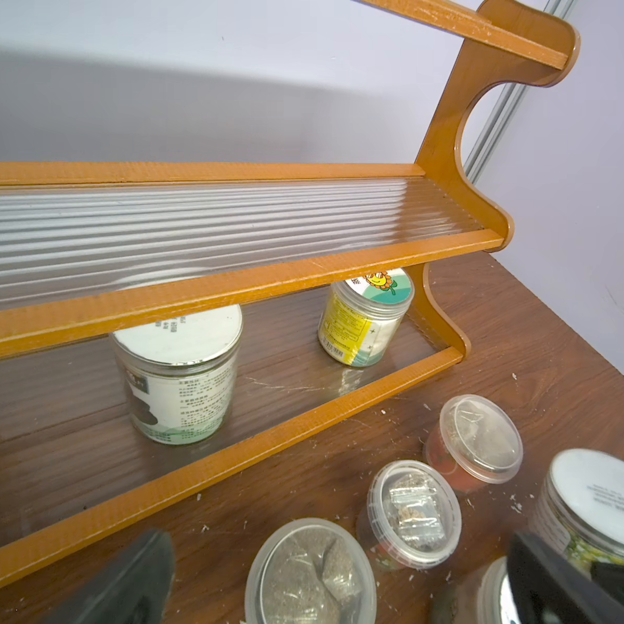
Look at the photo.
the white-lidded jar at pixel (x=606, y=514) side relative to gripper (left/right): right
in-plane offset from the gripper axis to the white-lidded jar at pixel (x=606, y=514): 7.6 inches to the right; 5.1 inches down
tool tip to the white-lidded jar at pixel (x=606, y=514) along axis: 4.1 inches
